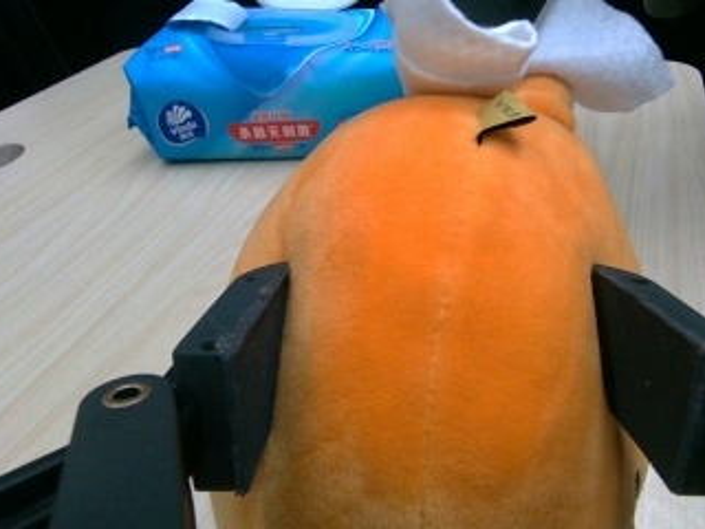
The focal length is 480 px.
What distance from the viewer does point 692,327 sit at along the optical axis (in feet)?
0.218

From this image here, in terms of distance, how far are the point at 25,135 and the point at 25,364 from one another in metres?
0.283

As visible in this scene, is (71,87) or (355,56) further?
(71,87)

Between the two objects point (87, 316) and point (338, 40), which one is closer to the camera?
point (87, 316)

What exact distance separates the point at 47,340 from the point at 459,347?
0.231 m

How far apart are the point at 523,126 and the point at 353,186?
0.044 metres

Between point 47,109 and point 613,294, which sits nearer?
point 613,294

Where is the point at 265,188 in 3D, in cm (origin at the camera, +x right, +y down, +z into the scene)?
(-5.4, -4.8, 30.9)

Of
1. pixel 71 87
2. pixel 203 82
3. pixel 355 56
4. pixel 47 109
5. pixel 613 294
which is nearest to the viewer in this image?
pixel 613 294

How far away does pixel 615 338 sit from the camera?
0.263 ft

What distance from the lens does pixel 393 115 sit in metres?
0.112

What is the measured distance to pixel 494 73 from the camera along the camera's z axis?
0.374 ft

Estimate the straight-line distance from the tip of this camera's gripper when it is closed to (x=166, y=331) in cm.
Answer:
16.0

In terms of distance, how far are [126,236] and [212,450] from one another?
0.253 meters

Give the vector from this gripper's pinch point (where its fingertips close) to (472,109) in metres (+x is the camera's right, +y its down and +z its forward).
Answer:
(0.009, -0.045, 0.002)

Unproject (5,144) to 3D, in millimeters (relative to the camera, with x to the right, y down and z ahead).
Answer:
(-285, -99, 421)

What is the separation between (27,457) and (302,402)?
0.171m

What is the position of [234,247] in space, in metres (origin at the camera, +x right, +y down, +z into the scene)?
(-0.064, -0.009, 0.269)

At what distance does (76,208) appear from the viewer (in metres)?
0.327

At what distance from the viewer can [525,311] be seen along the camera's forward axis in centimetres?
7.4

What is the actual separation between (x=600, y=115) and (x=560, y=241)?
284mm

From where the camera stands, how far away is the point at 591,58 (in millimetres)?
117

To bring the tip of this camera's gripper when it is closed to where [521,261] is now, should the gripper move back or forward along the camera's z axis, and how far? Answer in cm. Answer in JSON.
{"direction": "back", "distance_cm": 2.1}

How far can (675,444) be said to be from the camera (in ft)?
0.218

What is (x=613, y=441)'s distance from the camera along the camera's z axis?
8.1 centimetres

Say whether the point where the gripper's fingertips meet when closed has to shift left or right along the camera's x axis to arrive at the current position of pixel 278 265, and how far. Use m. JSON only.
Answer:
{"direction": "left", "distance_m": 0.034}

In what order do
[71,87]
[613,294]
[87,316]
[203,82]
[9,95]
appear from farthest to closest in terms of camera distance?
[9,95] → [71,87] → [203,82] → [87,316] → [613,294]
